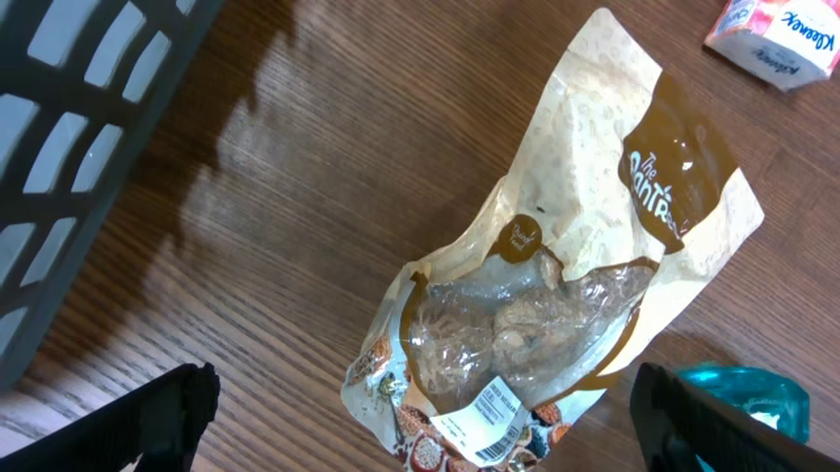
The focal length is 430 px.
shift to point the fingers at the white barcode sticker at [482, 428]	2.8cm to the right / 9.3cm down
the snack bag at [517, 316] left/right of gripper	Right
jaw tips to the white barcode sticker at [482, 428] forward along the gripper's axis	6.6cm
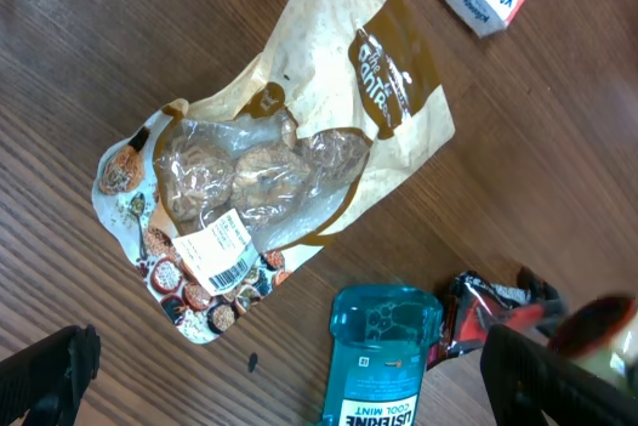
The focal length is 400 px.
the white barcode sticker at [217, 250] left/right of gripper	Left
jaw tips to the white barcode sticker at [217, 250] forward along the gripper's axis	11.2cm
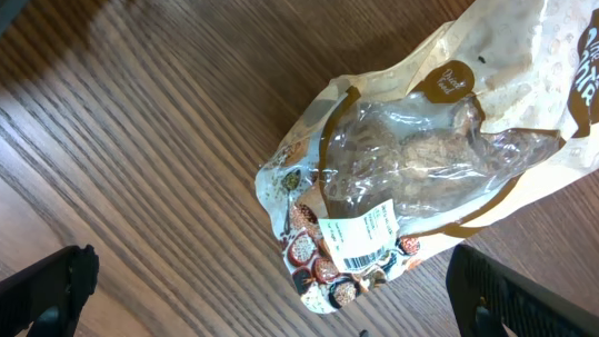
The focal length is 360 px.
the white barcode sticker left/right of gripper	Right
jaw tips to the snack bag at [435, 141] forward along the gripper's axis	7.8cm
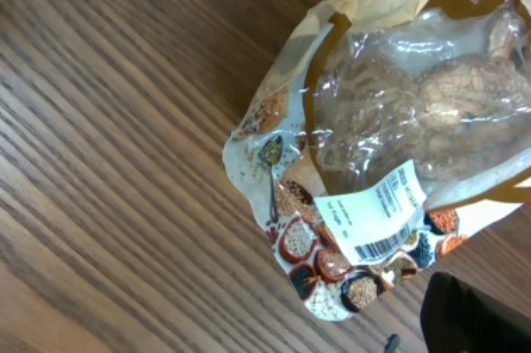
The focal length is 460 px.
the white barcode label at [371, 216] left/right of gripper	Right
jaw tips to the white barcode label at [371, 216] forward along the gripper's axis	7.3cm
